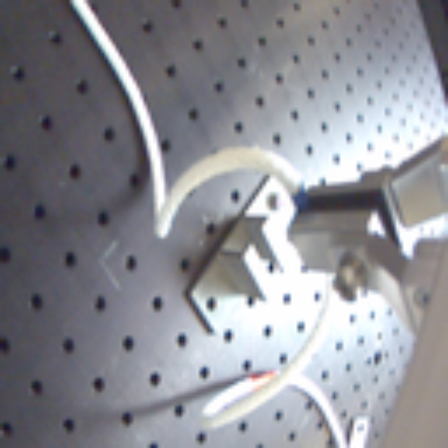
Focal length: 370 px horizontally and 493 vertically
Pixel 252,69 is 0.0 cm above the table.
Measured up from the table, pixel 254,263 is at 2.8 cm.
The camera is 19.4 cm above the table.
